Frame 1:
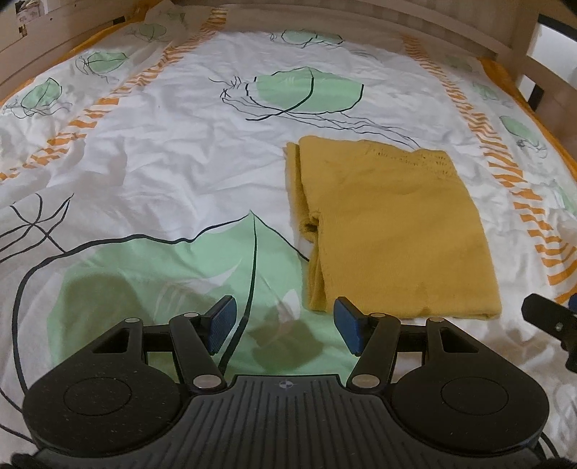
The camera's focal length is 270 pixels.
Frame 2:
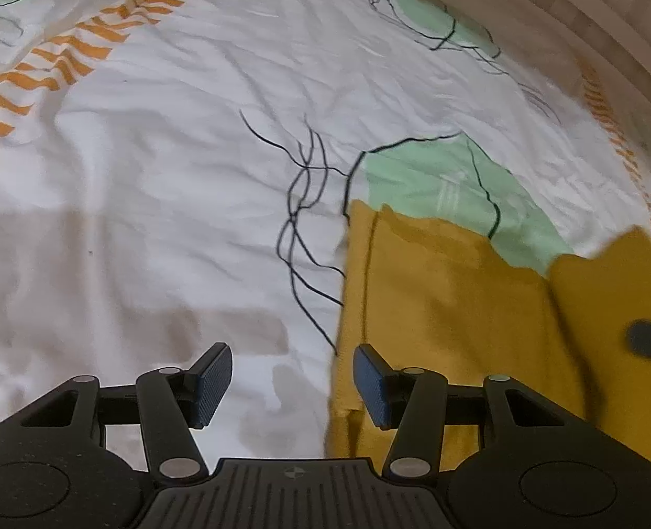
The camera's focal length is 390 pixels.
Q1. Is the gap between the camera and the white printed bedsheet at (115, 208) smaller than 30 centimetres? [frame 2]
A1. yes

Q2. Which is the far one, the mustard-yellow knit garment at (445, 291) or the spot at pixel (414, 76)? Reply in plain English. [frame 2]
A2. The spot at pixel (414, 76) is more distant.

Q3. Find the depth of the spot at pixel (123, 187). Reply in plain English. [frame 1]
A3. The depth is 29.1 centimetres.

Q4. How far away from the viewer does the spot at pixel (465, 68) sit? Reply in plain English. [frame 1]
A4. It's 77.4 centimetres away.

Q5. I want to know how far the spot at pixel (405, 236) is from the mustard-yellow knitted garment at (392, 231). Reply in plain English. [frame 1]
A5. Close to 1.4 centimetres.

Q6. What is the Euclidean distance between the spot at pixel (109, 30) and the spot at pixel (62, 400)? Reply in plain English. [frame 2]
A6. I get 41.8 centimetres.

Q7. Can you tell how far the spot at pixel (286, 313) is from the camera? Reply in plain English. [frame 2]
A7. 22.3 centimetres, roughly.

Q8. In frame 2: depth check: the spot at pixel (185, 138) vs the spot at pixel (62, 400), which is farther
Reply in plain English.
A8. The spot at pixel (185, 138), it's more distant.

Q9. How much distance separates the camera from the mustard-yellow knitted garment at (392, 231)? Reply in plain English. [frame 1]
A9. The mustard-yellow knitted garment at (392, 231) sits about 24.0 centimetres away.

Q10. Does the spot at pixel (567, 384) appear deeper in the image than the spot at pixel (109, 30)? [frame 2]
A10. no

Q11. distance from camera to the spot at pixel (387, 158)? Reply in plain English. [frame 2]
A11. About 34.2 centimetres.

